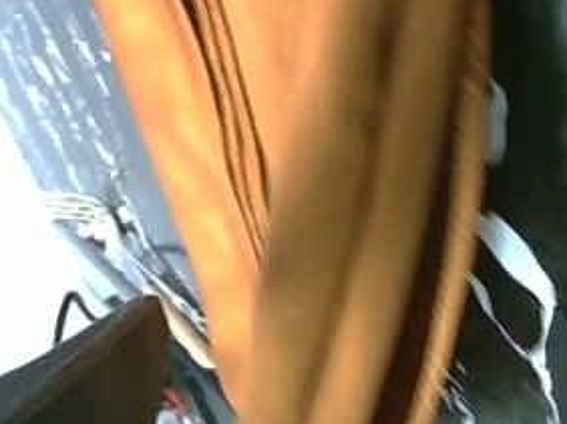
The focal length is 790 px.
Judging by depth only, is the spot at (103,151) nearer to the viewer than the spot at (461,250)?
nope
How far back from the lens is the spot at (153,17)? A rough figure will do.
Somewhere near 20 cm.
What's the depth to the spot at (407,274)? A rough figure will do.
14 cm or so.
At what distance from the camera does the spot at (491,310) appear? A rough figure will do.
About 17 cm from the camera.
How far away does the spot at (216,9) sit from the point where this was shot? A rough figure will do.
Approximately 17 cm.
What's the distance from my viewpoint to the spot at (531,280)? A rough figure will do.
Roughly 15 cm from the viewpoint.
